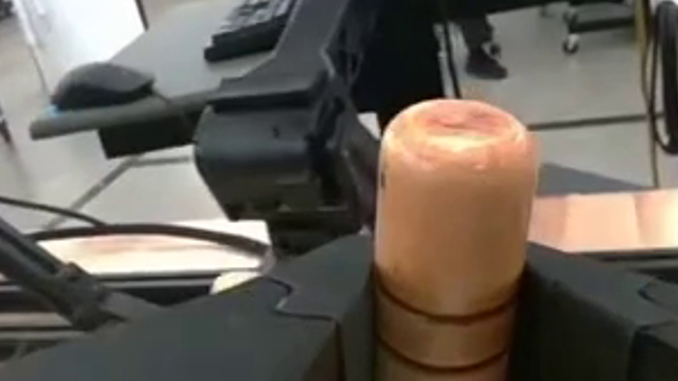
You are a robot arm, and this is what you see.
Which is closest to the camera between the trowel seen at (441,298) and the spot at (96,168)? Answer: The trowel seen at (441,298).
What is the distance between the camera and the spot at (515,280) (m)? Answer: Roughly 0.085 metres.
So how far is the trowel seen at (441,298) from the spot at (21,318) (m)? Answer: Roughly 0.521 metres.
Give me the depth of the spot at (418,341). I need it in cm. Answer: Roughly 8.6 centimetres.
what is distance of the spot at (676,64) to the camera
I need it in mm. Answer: Roughly 1146 millimetres.
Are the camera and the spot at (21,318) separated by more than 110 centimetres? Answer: No.
